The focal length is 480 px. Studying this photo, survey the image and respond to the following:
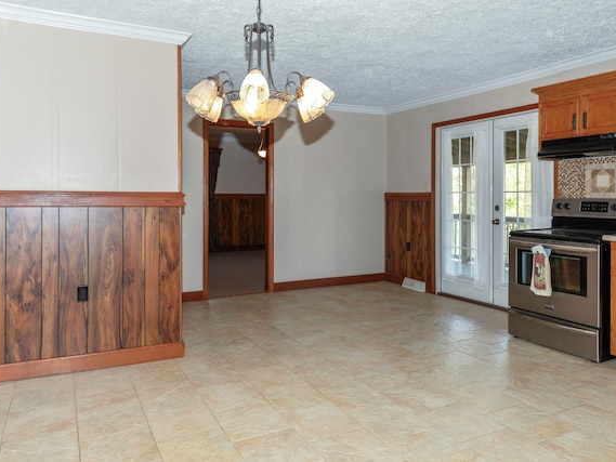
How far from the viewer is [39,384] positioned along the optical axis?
10.1 feet

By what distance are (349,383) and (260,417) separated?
0.72 m

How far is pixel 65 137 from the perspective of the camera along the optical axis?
10.8 ft

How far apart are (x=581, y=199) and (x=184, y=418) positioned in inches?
148

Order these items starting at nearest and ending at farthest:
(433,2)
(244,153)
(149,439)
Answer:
(149,439)
(433,2)
(244,153)

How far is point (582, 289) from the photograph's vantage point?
11.9 ft

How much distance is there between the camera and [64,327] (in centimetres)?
329

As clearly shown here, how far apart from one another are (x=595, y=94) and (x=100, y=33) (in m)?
3.82

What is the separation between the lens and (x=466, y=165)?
567 cm

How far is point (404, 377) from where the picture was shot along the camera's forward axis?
3.27m

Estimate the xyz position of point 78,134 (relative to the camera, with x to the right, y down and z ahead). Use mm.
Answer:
(-1593, -669, 3321)

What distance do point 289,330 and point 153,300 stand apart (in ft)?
4.36

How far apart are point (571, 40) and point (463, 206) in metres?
2.24

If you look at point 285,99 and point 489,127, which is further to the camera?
point 489,127

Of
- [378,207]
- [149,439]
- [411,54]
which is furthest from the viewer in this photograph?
[378,207]

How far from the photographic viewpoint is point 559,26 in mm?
3544

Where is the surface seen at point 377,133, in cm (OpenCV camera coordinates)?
(97, -137, 683)

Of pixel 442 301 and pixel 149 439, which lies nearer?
pixel 149 439

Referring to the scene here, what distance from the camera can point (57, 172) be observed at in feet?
10.8

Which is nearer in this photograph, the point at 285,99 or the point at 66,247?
the point at 285,99

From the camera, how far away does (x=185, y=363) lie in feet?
11.5

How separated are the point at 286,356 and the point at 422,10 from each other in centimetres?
262

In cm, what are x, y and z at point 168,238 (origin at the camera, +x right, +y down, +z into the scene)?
(-105, 6, 362)
